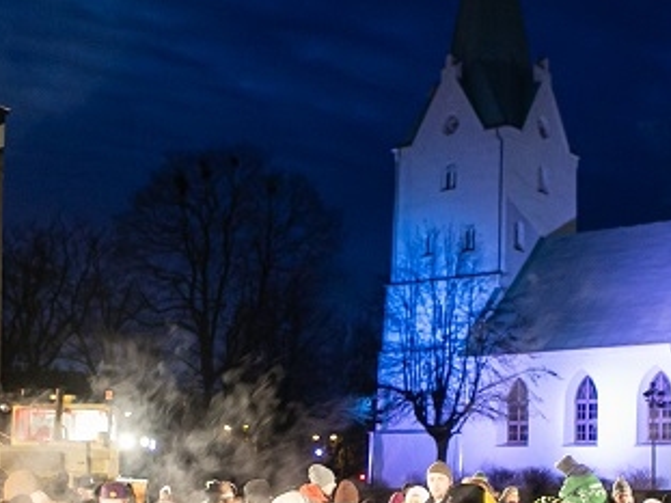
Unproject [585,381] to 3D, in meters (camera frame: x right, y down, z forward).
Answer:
(9.79, 5.07, 45.31)

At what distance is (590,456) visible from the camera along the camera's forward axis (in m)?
43.8

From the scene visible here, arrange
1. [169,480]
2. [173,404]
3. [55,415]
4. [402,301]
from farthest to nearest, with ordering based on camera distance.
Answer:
1. [402,301]
2. [173,404]
3. [169,480]
4. [55,415]

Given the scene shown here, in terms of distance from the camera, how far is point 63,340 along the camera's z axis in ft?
143

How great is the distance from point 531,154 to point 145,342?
19960mm

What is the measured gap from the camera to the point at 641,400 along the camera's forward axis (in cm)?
4346

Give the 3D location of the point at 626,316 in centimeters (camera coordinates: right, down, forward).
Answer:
(1130, 252, 4509)

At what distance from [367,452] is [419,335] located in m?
8.26

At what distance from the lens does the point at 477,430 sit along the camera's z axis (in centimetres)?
4681

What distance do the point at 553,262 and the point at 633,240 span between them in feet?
11.7

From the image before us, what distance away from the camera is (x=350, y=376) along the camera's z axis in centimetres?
5463

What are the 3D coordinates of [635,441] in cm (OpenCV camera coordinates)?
(1129, 714, 4332)

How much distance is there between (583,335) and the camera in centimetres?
4536

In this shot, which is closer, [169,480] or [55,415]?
[55,415]

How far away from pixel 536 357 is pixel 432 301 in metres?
5.09

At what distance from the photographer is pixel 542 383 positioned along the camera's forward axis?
45.8 metres

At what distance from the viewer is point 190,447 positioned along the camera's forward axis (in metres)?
42.3

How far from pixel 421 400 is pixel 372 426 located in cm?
465

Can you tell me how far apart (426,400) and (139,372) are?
11356mm

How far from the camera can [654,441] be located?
42956mm

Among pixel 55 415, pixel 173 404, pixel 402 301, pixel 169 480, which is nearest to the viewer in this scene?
pixel 55 415

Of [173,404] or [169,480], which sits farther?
[173,404]
